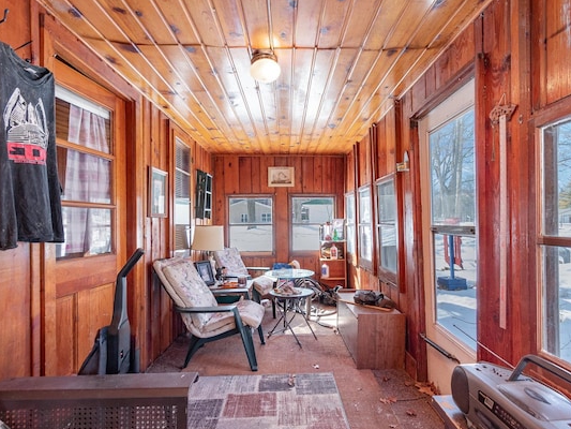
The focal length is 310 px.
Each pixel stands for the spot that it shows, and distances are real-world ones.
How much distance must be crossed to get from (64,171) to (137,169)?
0.69m

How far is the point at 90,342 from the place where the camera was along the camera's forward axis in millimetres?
2262

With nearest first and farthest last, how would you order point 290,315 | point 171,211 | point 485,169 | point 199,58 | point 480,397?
point 480,397, point 485,169, point 199,58, point 171,211, point 290,315

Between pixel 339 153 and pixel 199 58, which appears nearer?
pixel 199 58

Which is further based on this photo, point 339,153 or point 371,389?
point 339,153

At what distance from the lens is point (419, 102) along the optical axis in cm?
250

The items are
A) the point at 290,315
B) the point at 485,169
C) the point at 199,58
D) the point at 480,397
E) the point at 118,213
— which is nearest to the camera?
the point at 480,397

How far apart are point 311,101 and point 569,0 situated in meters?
2.04

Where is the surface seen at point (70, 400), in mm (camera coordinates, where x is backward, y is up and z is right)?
(-1309, -768, -884)

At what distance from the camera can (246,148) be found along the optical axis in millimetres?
5037

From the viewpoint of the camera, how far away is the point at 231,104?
122 inches

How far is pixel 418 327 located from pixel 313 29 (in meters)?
2.39

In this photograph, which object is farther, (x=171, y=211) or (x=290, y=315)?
(x=290, y=315)

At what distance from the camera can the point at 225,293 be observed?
11.9 feet

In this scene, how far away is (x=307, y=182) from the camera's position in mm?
5507

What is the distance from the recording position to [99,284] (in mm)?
2362

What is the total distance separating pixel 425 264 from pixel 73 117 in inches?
112

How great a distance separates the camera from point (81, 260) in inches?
86.6

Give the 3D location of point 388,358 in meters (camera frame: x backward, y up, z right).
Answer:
(-2.81, -1.35, 0.97)

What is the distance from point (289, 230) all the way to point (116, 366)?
12.7ft

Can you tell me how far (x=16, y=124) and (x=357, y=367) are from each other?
2.94 metres

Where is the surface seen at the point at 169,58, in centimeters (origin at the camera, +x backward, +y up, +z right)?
(-223, 109, -81)

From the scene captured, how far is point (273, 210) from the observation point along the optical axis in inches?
218
